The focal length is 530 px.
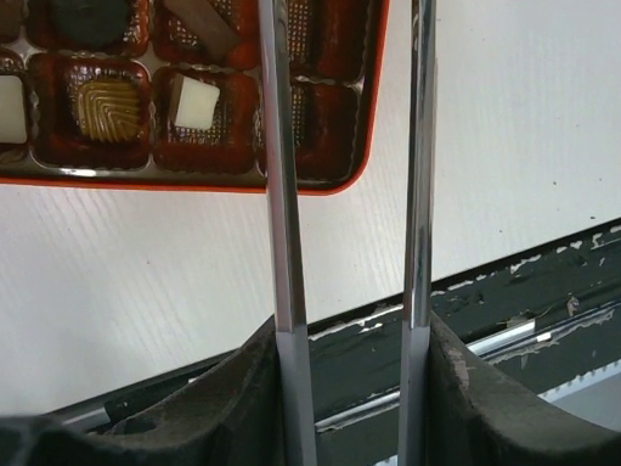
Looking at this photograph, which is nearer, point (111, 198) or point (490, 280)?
point (111, 198)

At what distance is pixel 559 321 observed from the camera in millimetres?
361

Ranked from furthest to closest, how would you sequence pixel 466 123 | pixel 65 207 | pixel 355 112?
pixel 466 123
pixel 65 207
pixel 355 112

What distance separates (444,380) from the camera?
0.298 feet

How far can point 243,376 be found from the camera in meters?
0.095

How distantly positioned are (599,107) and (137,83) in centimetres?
26.8

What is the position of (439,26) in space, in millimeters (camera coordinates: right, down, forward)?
(69, -110, 279)

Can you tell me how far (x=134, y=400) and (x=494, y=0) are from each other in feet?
0.987

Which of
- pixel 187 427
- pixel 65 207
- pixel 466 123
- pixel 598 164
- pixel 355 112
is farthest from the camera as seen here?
pixel 598 164

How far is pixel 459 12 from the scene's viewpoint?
0.916ft

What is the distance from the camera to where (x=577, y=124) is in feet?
1.037

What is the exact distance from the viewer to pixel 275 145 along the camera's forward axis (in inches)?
4.44

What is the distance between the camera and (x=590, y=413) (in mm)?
397

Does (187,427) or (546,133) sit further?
(546,133)

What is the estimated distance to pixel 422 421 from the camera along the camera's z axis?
0.107m

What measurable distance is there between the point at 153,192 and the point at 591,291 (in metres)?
0.300

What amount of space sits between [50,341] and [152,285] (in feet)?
0.195

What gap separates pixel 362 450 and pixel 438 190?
0.603ft

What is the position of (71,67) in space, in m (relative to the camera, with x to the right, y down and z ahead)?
(-0.092, -0.064, 0.215)

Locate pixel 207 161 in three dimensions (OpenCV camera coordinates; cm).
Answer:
(-4.4, -3.0, 23.2)

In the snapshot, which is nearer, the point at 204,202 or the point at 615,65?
the point at 204,202

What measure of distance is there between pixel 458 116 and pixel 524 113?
4.4 centimetres

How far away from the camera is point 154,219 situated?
0.279 m
